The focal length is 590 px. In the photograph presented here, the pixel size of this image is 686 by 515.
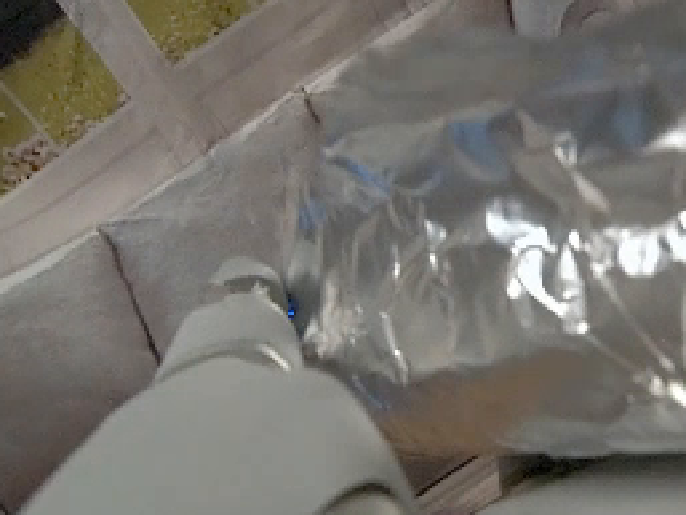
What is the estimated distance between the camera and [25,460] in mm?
524

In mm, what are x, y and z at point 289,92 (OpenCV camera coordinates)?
(-36, -122, 526)

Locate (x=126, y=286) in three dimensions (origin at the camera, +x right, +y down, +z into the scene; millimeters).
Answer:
(-155, 23, 532)

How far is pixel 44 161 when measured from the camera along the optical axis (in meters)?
0.57

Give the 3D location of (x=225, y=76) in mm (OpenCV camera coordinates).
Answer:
(-83, -130, 530)

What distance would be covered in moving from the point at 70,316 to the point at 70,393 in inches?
2.11

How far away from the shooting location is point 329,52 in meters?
0.52

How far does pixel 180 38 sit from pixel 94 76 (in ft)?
0.24

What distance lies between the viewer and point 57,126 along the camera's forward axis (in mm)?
566

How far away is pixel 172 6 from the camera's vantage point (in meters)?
0.53

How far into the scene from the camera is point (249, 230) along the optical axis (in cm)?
52.3

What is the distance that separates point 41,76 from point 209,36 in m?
0.13

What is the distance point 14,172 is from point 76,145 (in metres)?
0.05

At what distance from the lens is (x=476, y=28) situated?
49.6 cm

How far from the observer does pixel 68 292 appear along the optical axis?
538mm

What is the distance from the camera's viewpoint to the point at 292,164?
1.714ft

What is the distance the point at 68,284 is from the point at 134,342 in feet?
0.24
